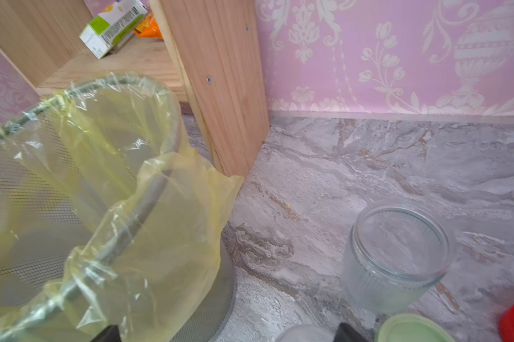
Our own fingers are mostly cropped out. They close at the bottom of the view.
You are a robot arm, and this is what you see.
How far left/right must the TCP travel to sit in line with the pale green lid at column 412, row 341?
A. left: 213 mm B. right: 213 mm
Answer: B
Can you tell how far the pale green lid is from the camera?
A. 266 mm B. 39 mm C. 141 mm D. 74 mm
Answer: A
